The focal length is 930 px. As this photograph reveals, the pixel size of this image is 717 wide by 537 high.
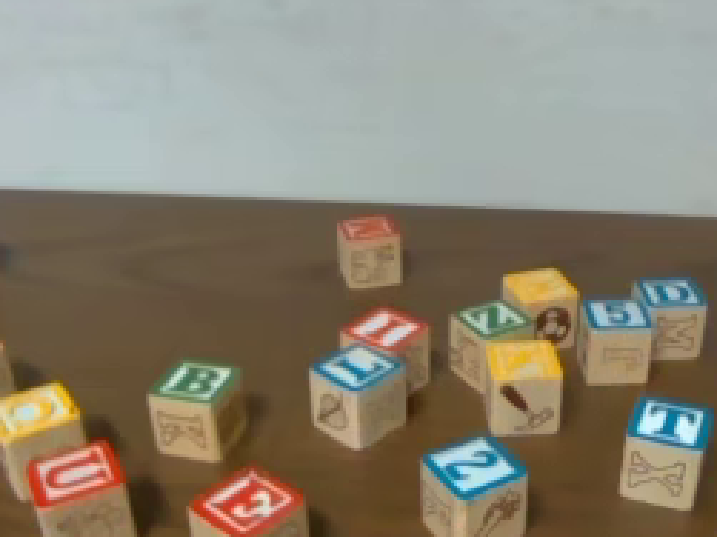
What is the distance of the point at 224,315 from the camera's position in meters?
0.504

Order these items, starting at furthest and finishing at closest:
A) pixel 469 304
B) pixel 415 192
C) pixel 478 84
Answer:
pixel 415 192, pixel 478 84, pixel 469 304

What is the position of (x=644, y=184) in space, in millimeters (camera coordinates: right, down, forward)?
(188, -56, 598)

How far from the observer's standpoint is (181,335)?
487mm

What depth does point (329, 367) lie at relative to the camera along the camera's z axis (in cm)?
39.5

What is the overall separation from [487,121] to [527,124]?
0.026 m

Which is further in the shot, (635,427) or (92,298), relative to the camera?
(92,298)

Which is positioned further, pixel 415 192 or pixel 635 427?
pixel 415 192

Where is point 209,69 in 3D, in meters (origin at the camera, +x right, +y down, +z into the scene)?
(-0.091, -0.124, 0.617)

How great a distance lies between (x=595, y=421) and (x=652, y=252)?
18.5 centimetres

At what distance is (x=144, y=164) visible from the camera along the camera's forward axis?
2.145 ft

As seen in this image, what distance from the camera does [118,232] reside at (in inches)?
23.76

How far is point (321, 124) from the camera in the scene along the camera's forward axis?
2.030 ft

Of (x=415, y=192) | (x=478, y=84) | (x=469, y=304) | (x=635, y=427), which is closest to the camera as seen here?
(x=635, y=427)

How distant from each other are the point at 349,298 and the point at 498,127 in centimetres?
16.6

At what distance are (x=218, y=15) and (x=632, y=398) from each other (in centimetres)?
35.2

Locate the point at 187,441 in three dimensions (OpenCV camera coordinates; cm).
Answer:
(-7.0, 7.2, 39.0)

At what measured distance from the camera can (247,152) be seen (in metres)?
0.637

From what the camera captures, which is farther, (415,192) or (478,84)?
(415,192)

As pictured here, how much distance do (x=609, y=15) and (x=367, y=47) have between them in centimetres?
14.9

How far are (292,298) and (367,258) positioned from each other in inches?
1.81

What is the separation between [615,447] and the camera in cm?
38.4

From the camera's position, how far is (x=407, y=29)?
0.583 meters
